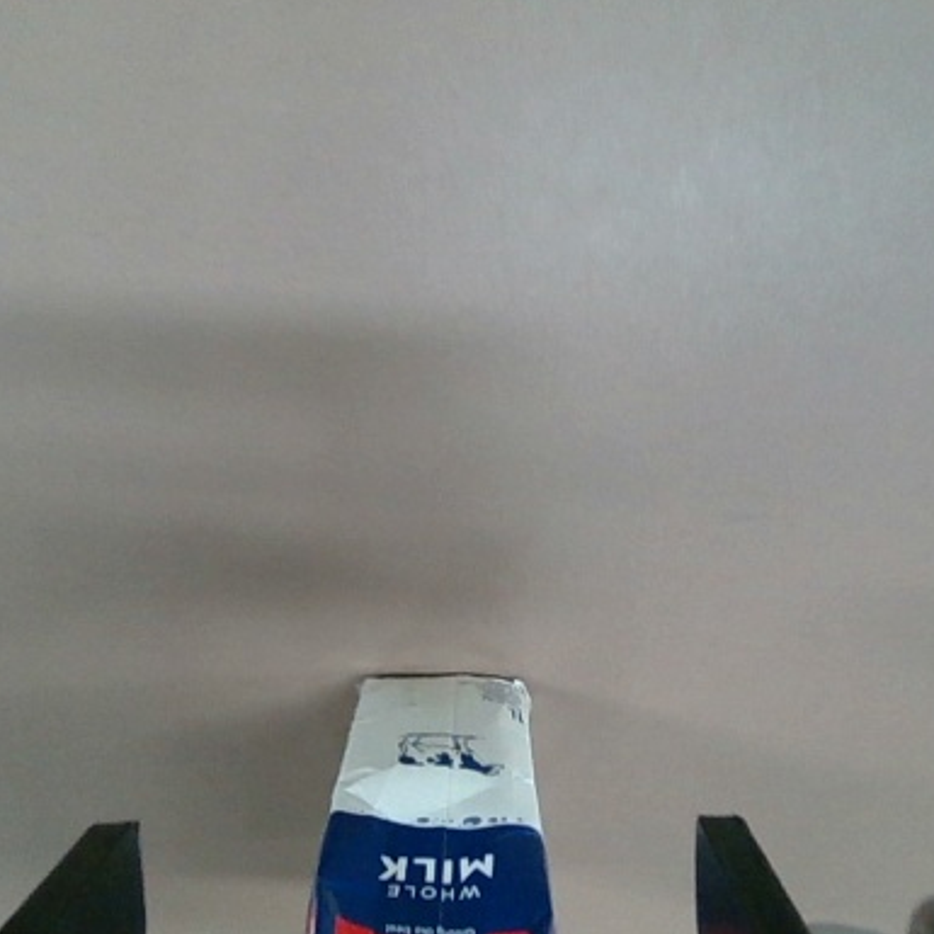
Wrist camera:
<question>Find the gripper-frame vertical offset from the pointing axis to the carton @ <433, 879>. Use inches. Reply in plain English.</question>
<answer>You need 2.2 inches down.</answer>
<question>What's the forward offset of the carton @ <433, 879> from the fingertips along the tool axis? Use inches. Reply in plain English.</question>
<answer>3.3 inches along the approach axis.</answer>
